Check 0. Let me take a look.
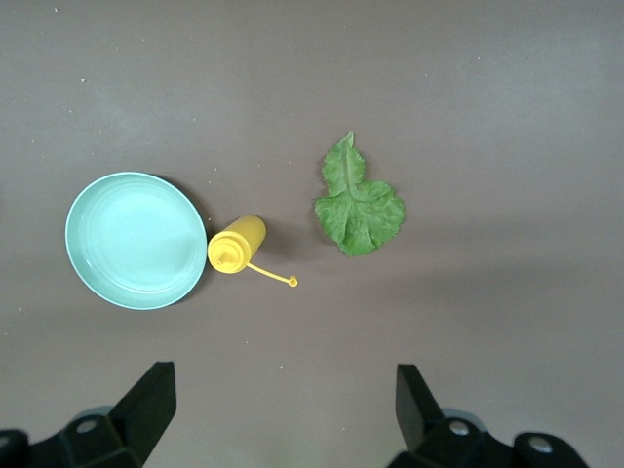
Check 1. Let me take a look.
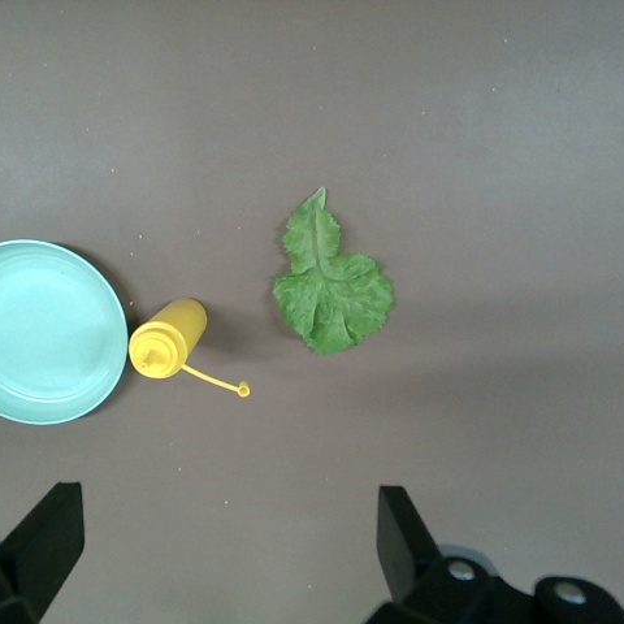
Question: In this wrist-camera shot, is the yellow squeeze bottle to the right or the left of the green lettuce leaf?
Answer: left

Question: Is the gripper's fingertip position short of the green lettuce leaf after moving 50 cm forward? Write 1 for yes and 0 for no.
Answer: 0

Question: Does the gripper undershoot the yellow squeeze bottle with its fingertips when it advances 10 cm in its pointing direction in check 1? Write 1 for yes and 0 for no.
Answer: 1

